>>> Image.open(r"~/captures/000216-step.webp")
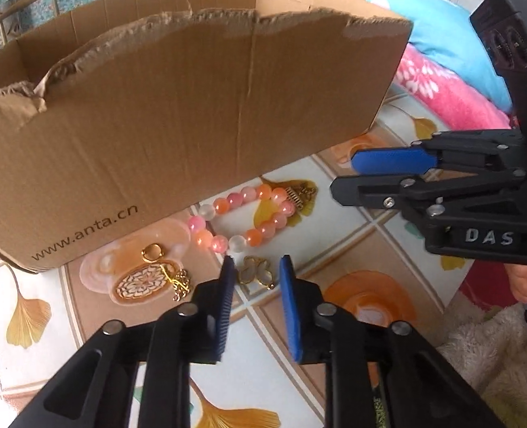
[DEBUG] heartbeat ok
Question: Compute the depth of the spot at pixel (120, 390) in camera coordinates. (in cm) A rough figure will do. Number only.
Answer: 5

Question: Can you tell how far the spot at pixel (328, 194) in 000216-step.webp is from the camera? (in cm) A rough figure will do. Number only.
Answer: 17

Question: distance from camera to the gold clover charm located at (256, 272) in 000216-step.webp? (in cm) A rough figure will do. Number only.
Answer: 13

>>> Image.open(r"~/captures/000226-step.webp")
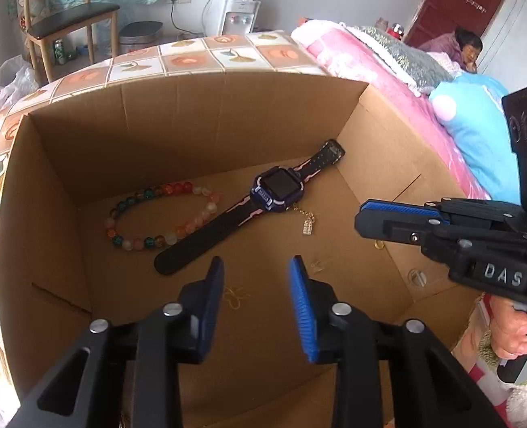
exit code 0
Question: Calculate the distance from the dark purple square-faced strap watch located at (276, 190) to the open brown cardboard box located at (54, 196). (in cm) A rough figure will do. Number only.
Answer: 19

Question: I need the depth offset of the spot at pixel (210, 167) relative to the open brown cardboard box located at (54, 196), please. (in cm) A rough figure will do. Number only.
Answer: 10

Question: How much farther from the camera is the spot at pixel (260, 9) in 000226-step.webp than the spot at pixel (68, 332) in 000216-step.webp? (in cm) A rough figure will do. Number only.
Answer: 131

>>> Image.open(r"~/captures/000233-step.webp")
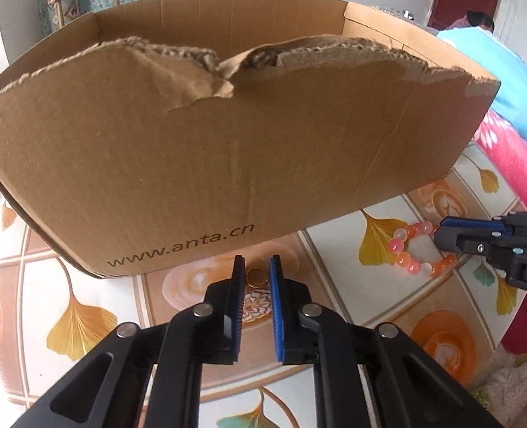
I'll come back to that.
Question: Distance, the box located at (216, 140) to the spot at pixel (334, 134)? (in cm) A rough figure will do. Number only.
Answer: 4

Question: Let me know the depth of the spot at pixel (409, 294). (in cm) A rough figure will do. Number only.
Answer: 13

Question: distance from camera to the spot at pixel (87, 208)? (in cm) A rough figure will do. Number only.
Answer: 7

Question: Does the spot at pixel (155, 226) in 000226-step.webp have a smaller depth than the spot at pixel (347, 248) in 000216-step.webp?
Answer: No.

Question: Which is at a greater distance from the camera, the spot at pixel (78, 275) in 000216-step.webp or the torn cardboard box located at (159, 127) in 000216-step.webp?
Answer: spot at pixel (78, 275) in 000216-step.webp

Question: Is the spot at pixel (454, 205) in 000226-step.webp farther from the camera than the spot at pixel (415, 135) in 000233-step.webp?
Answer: Yes.

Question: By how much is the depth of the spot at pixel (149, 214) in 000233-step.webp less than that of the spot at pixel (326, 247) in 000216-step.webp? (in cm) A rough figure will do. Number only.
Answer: 6

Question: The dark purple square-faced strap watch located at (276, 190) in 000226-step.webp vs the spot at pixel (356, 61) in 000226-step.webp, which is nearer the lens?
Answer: dark purple square-faced strap watch located at (276, 190) in 000226-step.webp

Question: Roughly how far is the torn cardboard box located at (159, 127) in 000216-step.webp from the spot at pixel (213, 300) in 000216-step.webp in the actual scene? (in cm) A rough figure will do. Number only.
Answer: 7

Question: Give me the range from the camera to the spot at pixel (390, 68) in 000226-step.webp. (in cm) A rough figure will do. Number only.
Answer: 51

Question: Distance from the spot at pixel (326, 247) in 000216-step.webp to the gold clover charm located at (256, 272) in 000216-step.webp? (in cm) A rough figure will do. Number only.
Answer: 4

